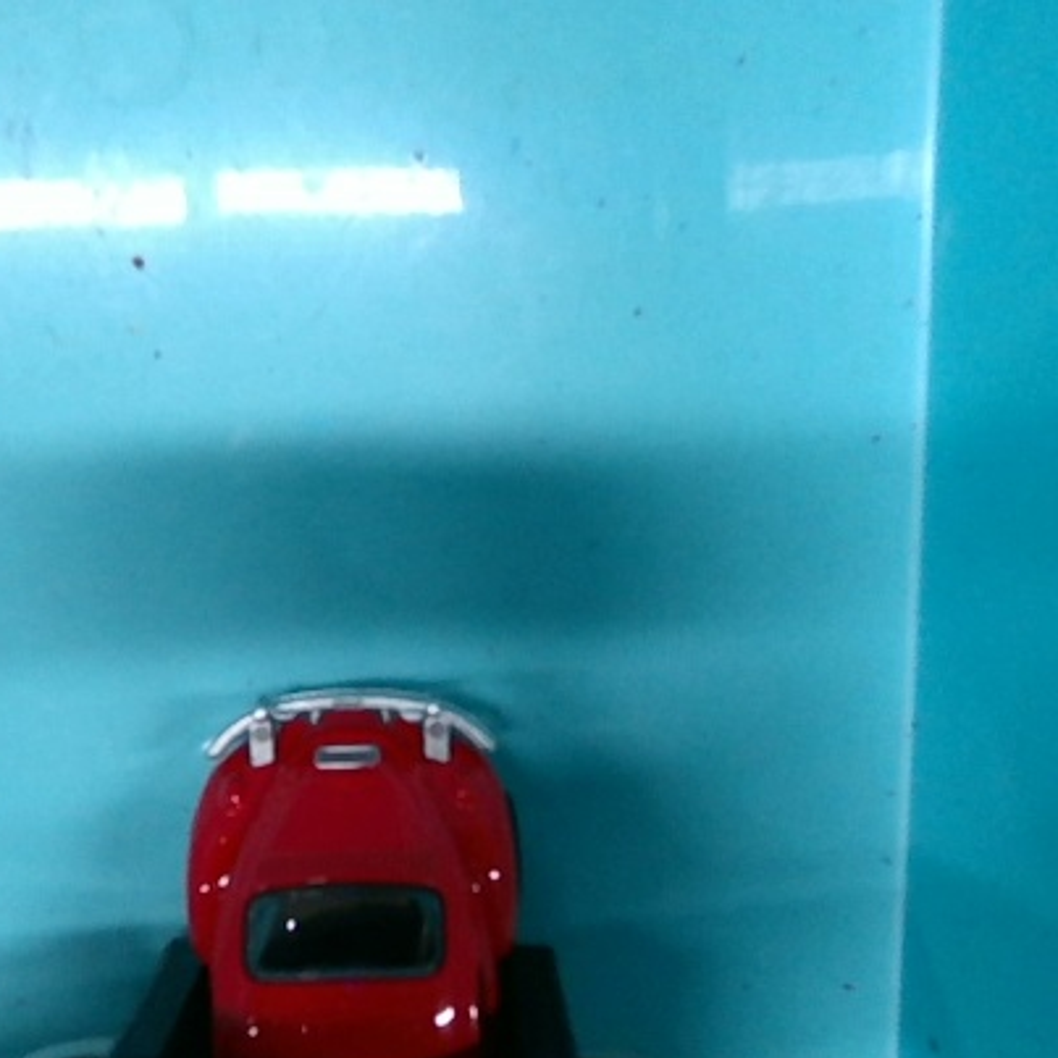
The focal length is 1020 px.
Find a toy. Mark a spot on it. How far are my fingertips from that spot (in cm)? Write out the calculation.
Where the fingertips would meet: at (367, 1004), depth ~ 16.4 cm
Toy: at (355, 825), depth ~ 12.8 cm
Forward = object depth - fingertip depth = 12.8 - 16.4 = -3.6 cm
Right of the fingertips ~ 0.1 cm
Down from the fingertips ~ -3.6 cm
Straight-line distance = sqrt(forward**2 + right**2 + down**2) = sqrt((-3.6)**2 + 0.1**2 + (-3.6)**2) = 5.1 cm
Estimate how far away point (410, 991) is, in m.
0.117
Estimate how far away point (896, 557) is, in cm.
15.9
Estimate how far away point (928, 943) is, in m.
0.166
